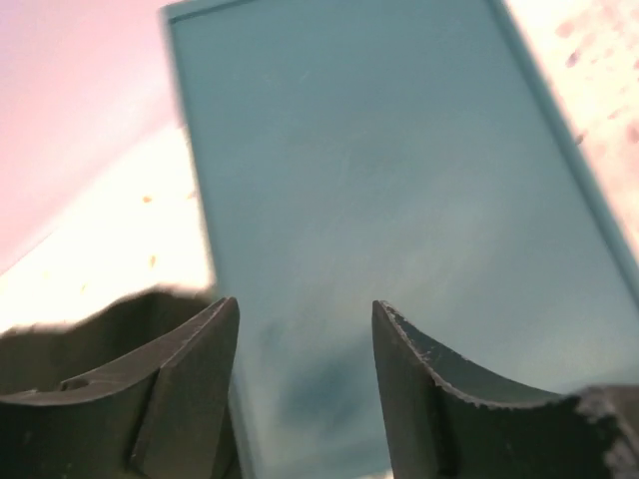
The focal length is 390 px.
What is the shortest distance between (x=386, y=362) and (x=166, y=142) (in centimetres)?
40.2

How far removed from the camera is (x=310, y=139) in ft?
0.789

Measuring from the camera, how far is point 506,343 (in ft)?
0.669

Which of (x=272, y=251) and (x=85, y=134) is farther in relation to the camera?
(x=85, y=134)

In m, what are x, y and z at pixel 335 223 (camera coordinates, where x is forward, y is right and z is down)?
(0.226, 0.006, -0.011)

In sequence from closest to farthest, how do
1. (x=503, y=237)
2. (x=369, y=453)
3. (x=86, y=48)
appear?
(x=369, y=453) → (x=503, y=237) → (x=86, y=48)

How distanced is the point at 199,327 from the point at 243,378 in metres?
0.109

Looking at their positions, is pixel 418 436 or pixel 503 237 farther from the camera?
pixel 503 237

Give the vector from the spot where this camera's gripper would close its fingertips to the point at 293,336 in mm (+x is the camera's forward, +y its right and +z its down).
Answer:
(63, -10, 27)

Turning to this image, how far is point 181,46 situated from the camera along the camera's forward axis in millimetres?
264

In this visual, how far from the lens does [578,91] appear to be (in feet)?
1.356

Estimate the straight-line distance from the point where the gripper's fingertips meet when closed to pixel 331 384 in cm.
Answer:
7.5

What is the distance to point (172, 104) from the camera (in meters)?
0.420

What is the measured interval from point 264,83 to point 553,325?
0.735 ft

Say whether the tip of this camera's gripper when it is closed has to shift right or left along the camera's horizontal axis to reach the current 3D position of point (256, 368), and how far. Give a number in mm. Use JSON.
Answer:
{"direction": "left", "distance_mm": 29}

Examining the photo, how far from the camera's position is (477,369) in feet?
0.273

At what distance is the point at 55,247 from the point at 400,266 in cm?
38.1

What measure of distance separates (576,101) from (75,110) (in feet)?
1.636

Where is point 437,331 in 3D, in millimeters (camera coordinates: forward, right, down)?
(207, 60, 48)

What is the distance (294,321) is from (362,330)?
0.038 m

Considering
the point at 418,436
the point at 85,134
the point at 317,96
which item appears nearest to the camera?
the point at 418,436

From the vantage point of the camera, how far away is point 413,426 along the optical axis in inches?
3.29

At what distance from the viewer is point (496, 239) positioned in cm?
21.8

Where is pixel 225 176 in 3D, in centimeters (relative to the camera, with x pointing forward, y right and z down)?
(23.8, -6.2, -4.1)

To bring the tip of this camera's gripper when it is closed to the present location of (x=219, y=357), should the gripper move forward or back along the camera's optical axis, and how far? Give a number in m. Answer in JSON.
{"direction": "back", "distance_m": 0.028}

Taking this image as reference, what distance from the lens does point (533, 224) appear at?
0.219 metres

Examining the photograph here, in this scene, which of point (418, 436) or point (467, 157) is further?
point (467, 157)
